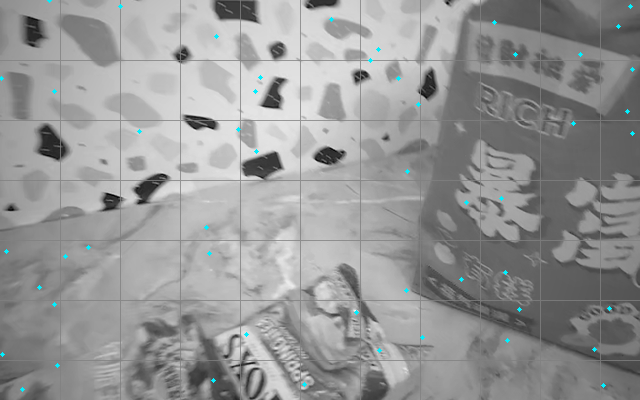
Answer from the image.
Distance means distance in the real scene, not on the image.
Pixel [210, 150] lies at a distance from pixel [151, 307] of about 234 mm.
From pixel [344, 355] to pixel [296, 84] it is 361 mm.
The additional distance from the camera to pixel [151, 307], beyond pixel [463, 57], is 137 mm.
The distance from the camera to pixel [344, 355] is 328 mm.
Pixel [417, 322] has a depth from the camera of 385 mm.
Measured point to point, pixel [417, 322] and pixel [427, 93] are 370 mm apart.
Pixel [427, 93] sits 645 mm from the camera.
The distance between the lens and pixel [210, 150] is 588 mm.
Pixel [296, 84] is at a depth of 580 mm.
